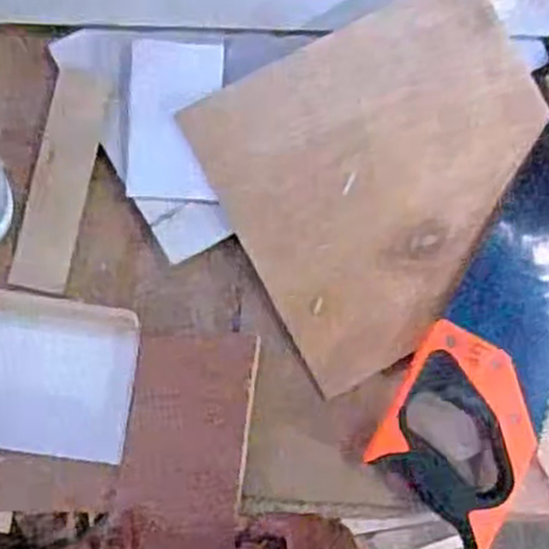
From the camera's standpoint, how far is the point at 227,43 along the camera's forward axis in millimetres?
675

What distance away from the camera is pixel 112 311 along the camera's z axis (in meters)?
0.635

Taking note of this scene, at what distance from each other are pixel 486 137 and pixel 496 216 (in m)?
0.063

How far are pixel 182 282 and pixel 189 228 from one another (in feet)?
0.139

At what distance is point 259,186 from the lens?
0.657m

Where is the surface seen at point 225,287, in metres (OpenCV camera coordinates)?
(-0.038, 0.010, 0.651)

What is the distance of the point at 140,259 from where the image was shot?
655 millimetres

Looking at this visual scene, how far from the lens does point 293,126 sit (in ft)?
2.171

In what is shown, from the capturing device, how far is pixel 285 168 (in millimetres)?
659

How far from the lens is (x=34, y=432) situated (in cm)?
60.9

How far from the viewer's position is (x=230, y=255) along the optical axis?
655mm

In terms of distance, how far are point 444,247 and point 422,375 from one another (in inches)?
3.97

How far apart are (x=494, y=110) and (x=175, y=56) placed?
254 millimetres

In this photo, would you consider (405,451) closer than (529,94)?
Yes

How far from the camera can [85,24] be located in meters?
0.698

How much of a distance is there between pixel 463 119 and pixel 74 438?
1.265ft

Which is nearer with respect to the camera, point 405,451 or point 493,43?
point 405,451

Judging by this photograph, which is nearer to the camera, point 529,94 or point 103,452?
point 103,452

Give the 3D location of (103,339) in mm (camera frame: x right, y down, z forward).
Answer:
(-129, 50, 626)

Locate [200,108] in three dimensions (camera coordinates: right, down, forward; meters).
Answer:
(-0.057, -0.127, 0.664)

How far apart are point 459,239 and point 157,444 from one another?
280 millimetres
